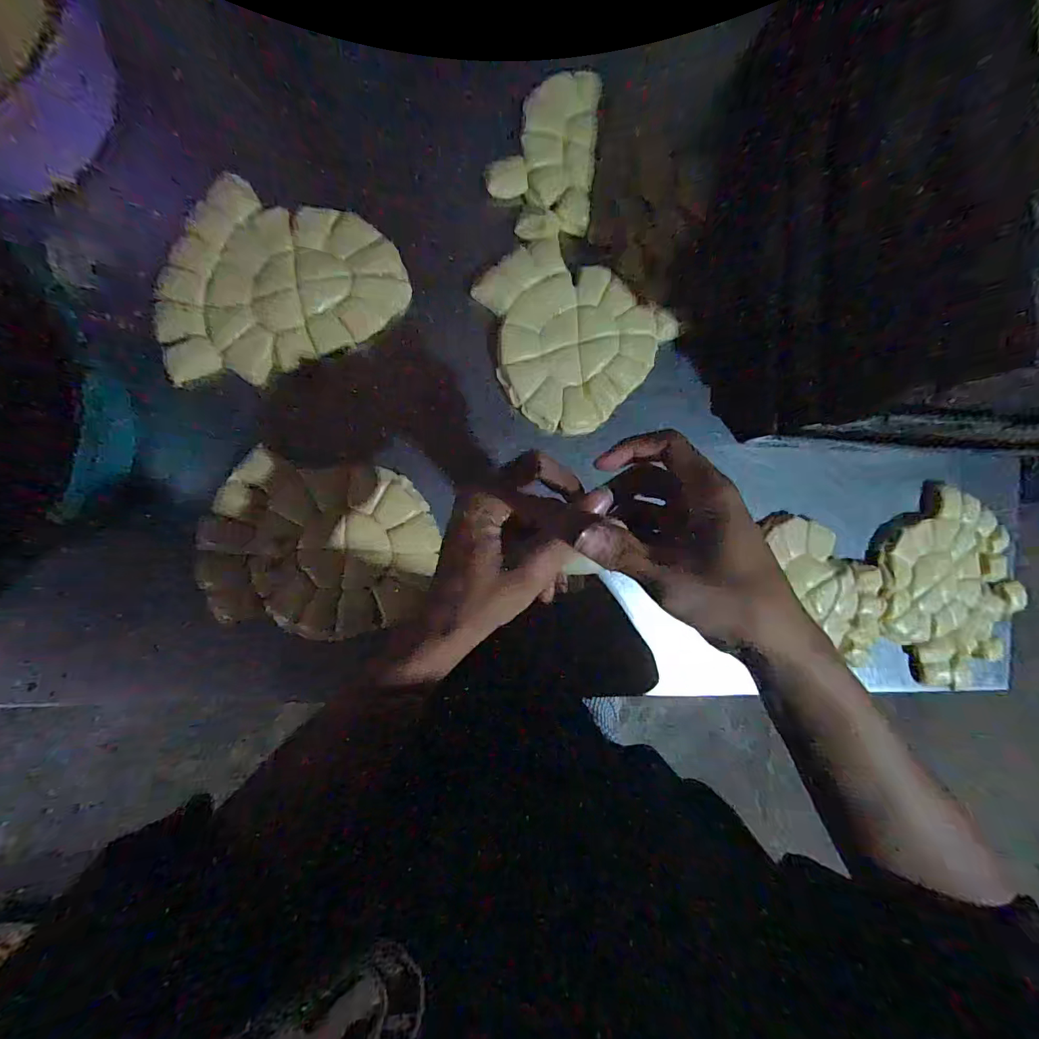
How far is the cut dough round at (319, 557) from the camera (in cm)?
45.2
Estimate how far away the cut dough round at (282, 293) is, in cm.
44.0
